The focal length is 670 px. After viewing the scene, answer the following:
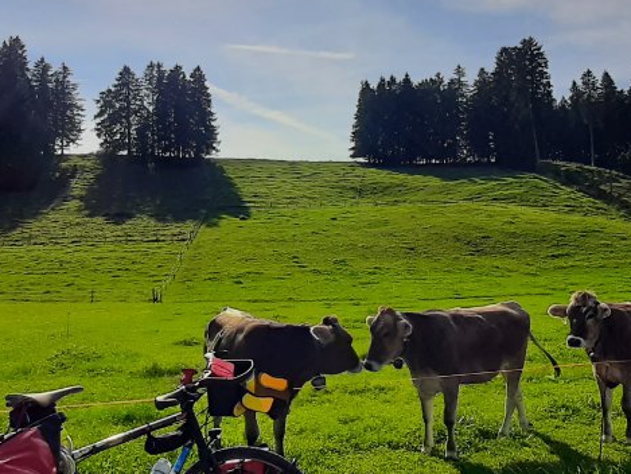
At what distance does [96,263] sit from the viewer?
56557 mm

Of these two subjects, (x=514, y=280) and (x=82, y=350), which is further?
(x=514, y=280)

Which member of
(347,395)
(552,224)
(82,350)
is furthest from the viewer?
(552,224)

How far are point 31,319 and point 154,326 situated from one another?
26.6 feet

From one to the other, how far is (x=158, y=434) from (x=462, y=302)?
104 feet

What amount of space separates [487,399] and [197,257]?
44.7 meters

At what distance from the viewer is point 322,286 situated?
145 ft

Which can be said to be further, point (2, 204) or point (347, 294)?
point (2, 204)

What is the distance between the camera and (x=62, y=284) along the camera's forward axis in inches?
1919

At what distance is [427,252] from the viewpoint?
56.7 meters

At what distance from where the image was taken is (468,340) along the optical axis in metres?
11.1

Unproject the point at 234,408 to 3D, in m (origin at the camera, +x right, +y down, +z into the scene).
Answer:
(-0.66, 1.44, 5.50)

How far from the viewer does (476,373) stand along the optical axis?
11.1m

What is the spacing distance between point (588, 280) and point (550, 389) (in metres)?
31.7

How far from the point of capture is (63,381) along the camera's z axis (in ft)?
60.4

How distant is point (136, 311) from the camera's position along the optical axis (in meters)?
35.7

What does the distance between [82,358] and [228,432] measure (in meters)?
11.8

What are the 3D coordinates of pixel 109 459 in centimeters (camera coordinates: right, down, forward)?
(-311, 341, 1013)

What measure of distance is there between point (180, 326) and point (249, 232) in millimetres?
39519

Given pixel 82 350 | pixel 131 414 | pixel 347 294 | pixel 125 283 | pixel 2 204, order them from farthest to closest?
pixel 2 204 > pixel 125 283 > pixel 347 294 > pixel 82 350 > pixel 131 414

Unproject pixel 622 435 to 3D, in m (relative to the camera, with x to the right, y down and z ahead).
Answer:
(5.14, 3.35, 10.95)

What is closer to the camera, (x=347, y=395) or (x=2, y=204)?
(x=347, y=395)

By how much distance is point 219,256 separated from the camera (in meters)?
57.3
